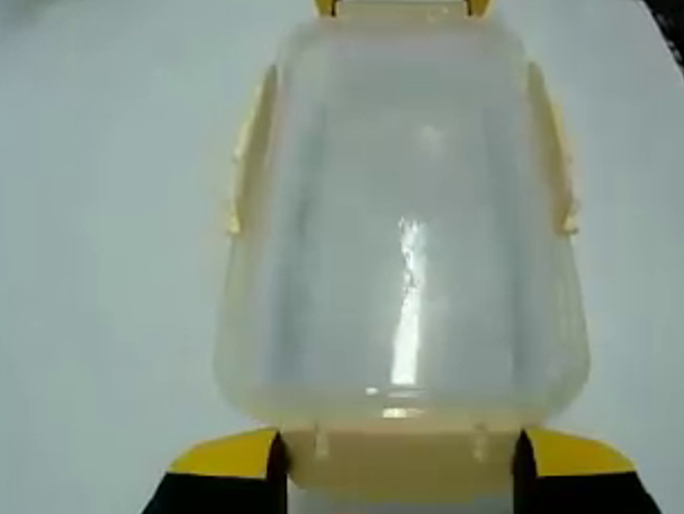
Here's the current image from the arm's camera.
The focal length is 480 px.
Depth comparison of pixel (223, 95) and the yellow latch located at (400, 459): the farther is pixel (223, 95).
Going straight from pixel (664, 461) to the yellow latch located at (400, 459) covers 13.4 cm.
Straight-line distance, pixel (678, 245) to pixel (106, 149): 35.2 cm.
